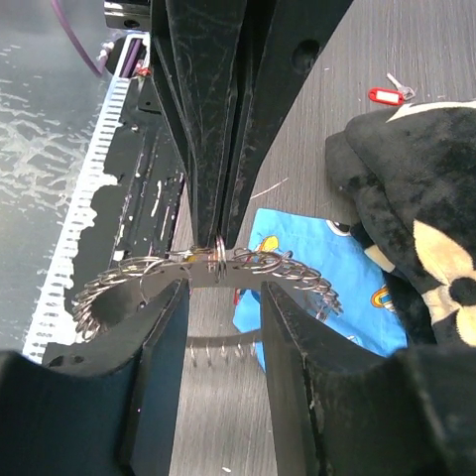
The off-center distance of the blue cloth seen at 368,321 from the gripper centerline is 15.4 centimetres to the right.
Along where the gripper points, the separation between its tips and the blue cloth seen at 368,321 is 12.4 centimetres.
